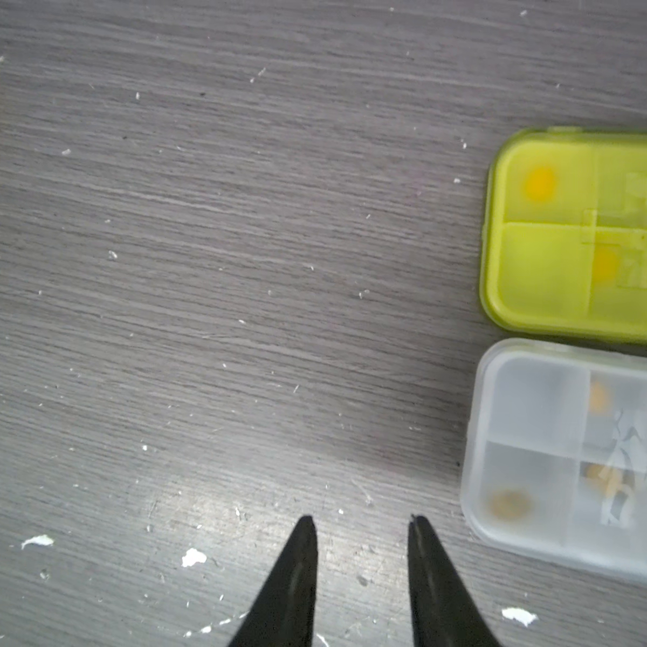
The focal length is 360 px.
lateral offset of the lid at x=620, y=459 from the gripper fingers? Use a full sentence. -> The sideways correction needed to align the end effector with the lid at x=620, y=459 is 8.1 cm right.
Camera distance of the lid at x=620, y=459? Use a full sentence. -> From the viewpoint of this photo, the lid at x=620, y=459 is 12.0 cm away.
